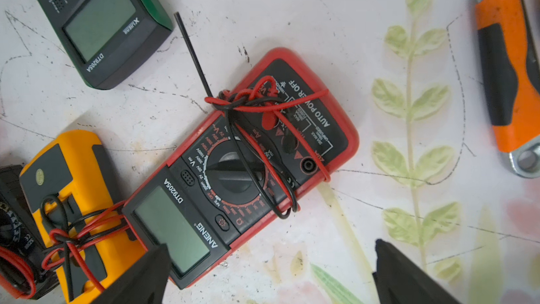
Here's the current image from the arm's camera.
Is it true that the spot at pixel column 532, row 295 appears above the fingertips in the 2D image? no
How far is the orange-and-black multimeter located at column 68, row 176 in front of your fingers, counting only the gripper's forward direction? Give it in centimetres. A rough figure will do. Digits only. 8
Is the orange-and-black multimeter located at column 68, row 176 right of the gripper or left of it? left
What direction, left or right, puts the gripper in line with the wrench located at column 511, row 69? right
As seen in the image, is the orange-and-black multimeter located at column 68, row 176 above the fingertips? yes
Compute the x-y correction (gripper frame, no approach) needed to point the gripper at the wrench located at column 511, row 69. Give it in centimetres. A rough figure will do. 15 right, then 6 up
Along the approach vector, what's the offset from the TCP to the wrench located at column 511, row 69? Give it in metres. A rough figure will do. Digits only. 0.08
